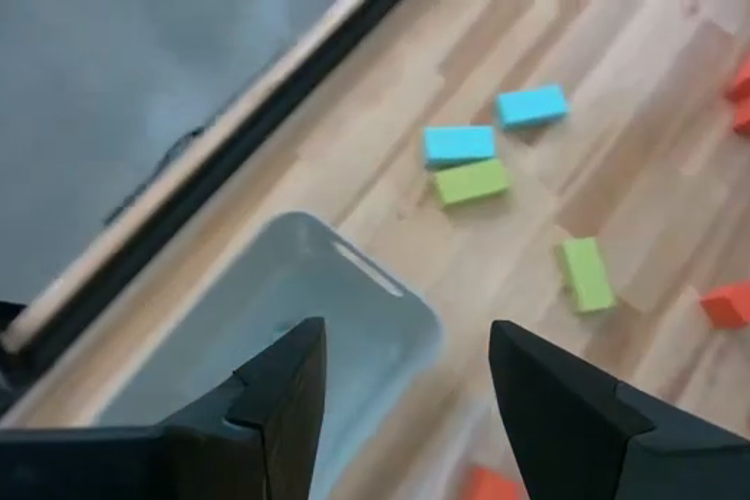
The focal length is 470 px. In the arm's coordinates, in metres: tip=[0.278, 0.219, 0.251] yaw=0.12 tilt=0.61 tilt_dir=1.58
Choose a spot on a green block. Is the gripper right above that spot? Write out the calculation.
Green block: at (470, 181)
Going straight down, the gripper lands at: (369, 372)
Gap right in the picture ≈ 0.084 m
Gap up in the picture ≈ 0.157 m
Picture right, in the arm's axes = (cos(yaw), sin(yaw)) = (cos(0.12), sin(0.12)) = (0.993, 0.120)
Picture up, in the arm's axes = (-sin(yaw), cos(yaw)) = (-0.120, 0.993)
Move = gap right × picture right + gap up × picture up = 0.084 × (0.993, 0.120) + 0.157 × (-0.120, 0.993) = (0.065, 0.166) m
Goal = tip + move = (0.278, 0.219) + (0.065, 0.166) = (0.343, 0.385) m
Distance to move = √(0.065² + 0.166²) = 0.178 m
Lined up (within 0.02 m)? 0.178 ≥ 0.02, so no
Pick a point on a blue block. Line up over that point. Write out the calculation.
Blue block: at (457, 144)
Going straight down, the gripper lands at: (369, 372)
Gap right in the picture ≈ 0.074 m
Gap up in the picture ≈ 0.191 m
Picture right, in the arm's axes = (cos(yaw), sin(yaw)) = (cos(0.12), sin(0.12)) = (0.993, 0.120)
Picture up, in the arm's axes = (-sin(yaw), cos(yaw)) = (-0.120, 0.993)
Move = gap right × picture right + gap up × picture up = 0.074 × (0.993, 0.120) + 0.191 × (-0.120, 0.993) = (0.051, 0.199) m
Goal = tip + move = (0.278, 0.219) + (0.051, 0.199) = (0.329, 0.418) m
Distance to move = √(0.051² + 0.199²) = 0.205 m
Already lined up (within 0.02 m)? 0.205 ≥ 0.02, so no
